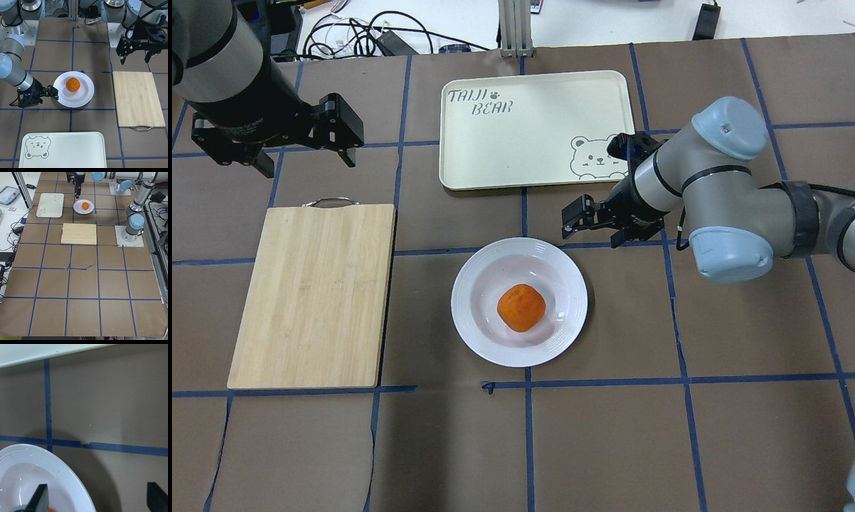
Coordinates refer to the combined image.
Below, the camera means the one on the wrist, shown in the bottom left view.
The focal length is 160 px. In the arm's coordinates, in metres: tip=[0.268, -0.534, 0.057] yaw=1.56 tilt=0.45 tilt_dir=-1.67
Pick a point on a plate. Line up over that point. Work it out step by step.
Plate: pixel (76, 487)
Going straight down, the gripper lands at: (112, 470)
Gap right in the image ~ -0.038 m
Gap up in the image ~ -0.016 m
Image right, in the arm's axes = (cos(yaw), sin(yaw)) = (cos(1.56), sin(1.56)) = (0.011, 1.000)
Image up, in the arm's axes = (-sin(yaw), cos(yaw)) = (-1.000, 0.011)
Move = gap right * image right + gap up * image up = -0.038 * (0.011, 1.000) + (-0.016) * (-1.000, 0.011) = (0.016, -0.038) m
Goal = tip + move = (0.268, -0.534) + (0.016, -0.038) = (0.284, -0.572) m
Distance to move = sqrt(0.016**2 + (-0.038)**2) = 0.041 m
Already lined up (within 0.02 m)? 0.041 >= 0.02, so no
